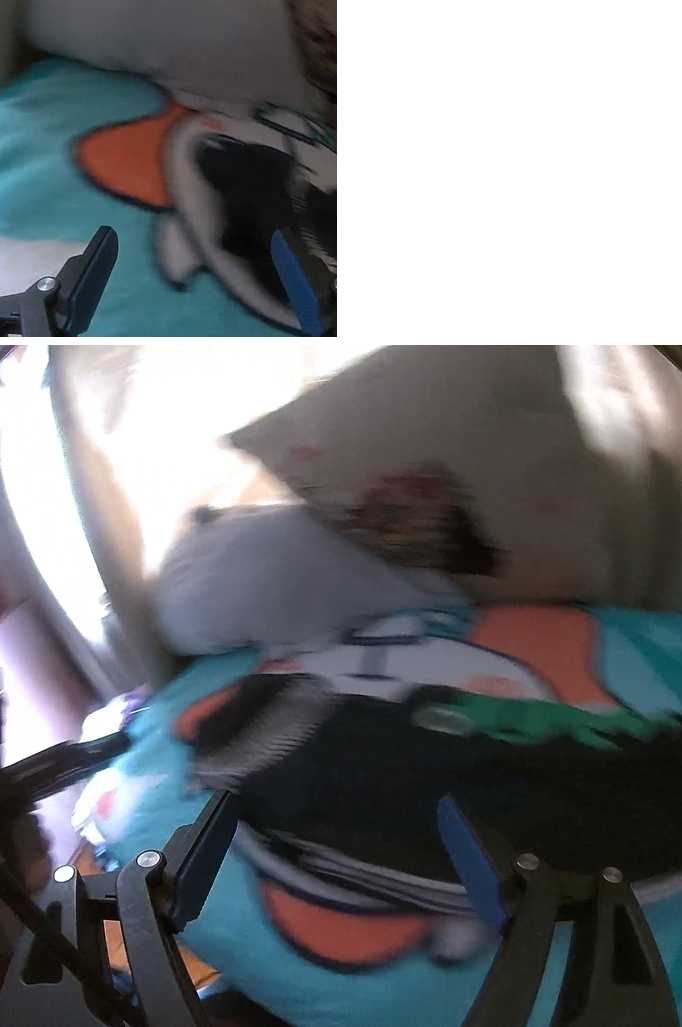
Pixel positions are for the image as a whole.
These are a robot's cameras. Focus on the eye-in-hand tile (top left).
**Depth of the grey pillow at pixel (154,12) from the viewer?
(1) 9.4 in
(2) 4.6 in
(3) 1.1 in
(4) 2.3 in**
(1)

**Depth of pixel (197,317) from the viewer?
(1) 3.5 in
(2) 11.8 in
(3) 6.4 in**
(3)

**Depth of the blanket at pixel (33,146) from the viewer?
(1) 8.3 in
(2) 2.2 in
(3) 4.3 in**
(1)

